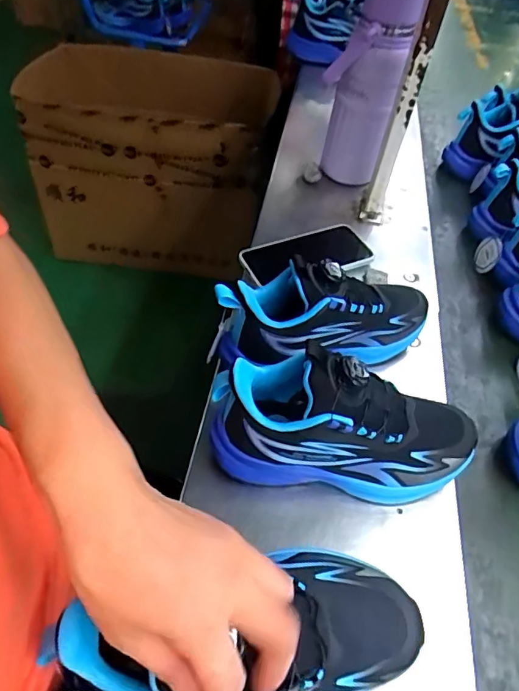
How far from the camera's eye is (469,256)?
2.218 ft

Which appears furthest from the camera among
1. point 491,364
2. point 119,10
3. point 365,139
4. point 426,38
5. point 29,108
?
point 119,10

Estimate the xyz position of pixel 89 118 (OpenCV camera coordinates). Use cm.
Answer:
(-44.2, -59.0, 123.3)

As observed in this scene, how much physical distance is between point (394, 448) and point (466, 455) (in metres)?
0.070

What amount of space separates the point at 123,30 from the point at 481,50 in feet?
3.768

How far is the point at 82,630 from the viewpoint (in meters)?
0.248

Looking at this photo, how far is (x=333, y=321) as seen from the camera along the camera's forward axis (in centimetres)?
44.4

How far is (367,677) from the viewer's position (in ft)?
0.977

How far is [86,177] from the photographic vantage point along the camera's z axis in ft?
4.566

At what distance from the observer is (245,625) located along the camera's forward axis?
221mm

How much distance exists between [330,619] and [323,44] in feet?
3.413

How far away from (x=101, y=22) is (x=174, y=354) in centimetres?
115.5

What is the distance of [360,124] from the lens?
2.074ft

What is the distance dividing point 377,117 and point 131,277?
1.270 metres

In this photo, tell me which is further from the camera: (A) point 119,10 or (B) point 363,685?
(A) point 119,10

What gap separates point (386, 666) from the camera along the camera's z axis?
30.1 centimetres

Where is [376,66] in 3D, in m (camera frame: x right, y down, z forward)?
(0.150, -0.359, 0.622)

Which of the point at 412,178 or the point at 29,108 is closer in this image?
the point at 412,178

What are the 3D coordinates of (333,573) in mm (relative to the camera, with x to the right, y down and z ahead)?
(50, 156, 331)

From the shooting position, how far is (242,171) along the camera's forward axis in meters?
1.263

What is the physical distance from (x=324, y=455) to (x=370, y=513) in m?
0.076

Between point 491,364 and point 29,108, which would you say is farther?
point 29,108

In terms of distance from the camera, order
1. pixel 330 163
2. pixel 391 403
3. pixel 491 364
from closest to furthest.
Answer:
pixel 391 403 < pixel 491 364 < pixel 330 163
